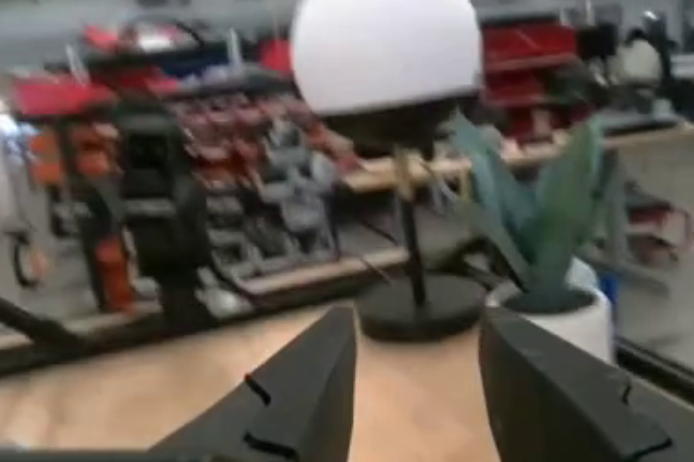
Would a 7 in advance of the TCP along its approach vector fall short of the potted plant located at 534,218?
yes
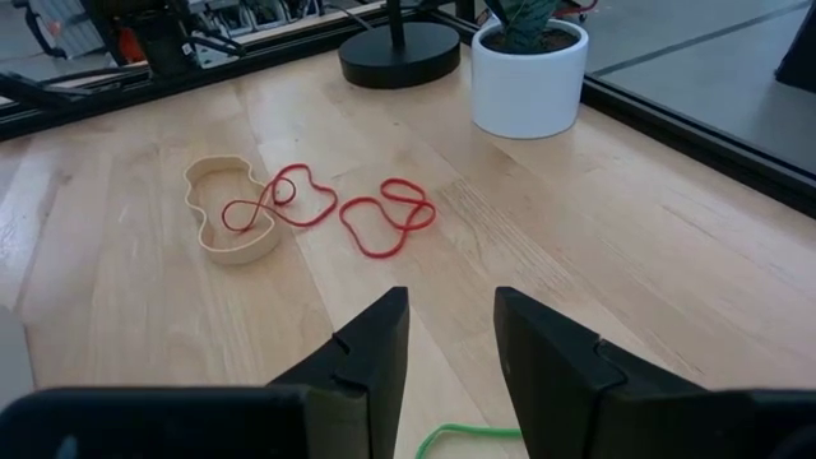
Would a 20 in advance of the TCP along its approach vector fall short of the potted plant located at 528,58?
no
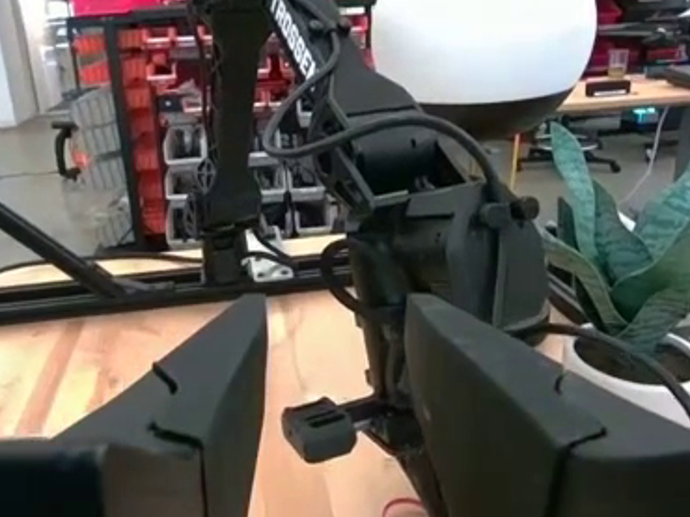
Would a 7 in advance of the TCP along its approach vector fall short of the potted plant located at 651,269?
yes
